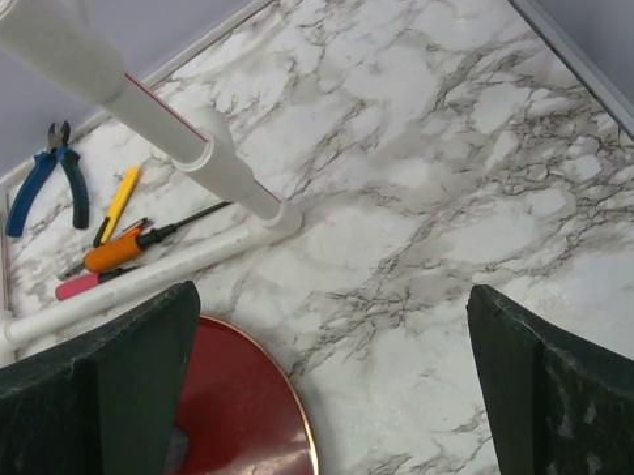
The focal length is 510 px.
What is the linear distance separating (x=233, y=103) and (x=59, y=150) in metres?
0.23

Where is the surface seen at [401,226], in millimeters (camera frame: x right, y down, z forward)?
(79, -10, 469)

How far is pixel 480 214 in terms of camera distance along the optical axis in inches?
17.51

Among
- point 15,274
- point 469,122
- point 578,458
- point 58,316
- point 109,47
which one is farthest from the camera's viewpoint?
point 15,274

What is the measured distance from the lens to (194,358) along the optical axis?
51.0cm

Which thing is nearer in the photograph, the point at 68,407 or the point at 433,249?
the point at 68,407

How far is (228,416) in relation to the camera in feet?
1.58

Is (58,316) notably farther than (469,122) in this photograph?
Yes

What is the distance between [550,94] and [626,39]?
0.07m

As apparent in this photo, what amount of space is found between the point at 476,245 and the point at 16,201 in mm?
549

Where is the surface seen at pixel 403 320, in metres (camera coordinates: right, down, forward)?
(0.076, 0.073, 0.446)

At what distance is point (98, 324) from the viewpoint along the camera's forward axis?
569 mm

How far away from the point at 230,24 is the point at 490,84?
0.32m

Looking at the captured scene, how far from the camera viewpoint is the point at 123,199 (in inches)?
23.34

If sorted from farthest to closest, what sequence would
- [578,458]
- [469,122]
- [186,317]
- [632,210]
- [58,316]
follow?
[58,316], [469,122], [632,210], [186,317], [578,458]

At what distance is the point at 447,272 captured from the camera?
0.44m

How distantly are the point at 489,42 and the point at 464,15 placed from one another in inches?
1.69

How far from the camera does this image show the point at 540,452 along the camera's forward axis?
0.09m

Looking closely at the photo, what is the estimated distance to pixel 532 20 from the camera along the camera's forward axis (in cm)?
48.1

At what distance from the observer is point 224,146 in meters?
0.36

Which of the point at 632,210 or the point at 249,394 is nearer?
the point at 632,210

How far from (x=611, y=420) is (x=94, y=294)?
1.807 ft

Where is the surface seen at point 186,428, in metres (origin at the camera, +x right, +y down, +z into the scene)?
(-0.123, 0.181, 0.492)
